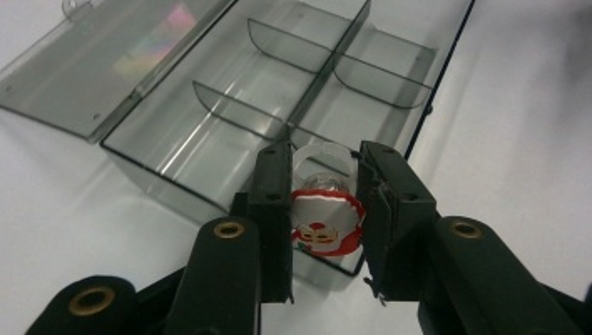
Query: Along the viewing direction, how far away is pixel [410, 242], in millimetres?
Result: 76 millimetres
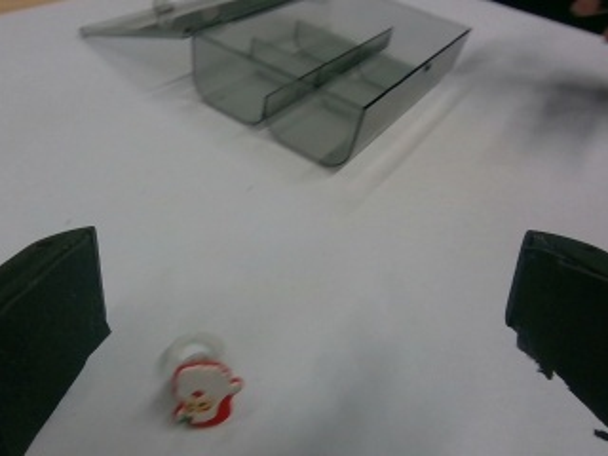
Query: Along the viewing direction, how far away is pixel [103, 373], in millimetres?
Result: 140 millimetres
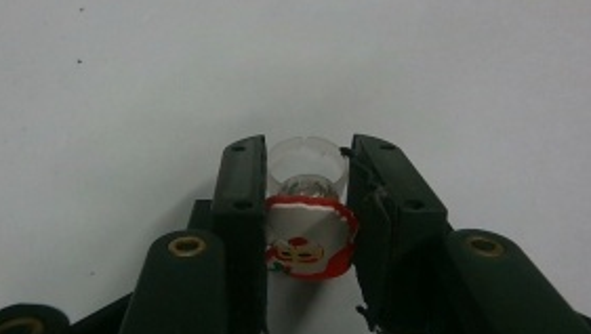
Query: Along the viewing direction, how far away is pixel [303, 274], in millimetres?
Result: 103 millimetres
